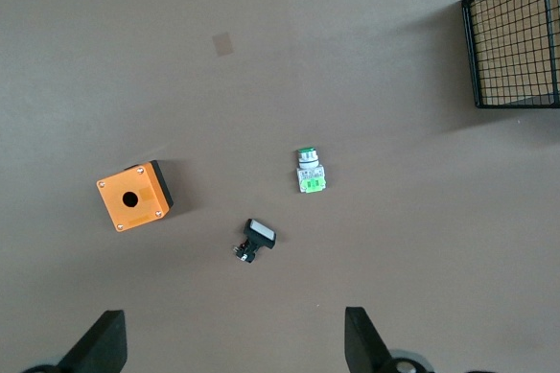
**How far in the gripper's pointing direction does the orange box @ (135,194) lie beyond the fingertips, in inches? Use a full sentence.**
Ignoring sideways offset, the orange box @ (135,194) is ahead of the fingertips along the tool axis by 13.4 in.

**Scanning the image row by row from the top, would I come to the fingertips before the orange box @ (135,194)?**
No.

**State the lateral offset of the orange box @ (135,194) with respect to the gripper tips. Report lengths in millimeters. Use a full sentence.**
For the fingers to line up with the orange box @ (135,194), the hand should shift 160 mm to the left.

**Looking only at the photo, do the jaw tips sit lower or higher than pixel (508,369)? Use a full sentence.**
The jaw tips are higher in the photo.

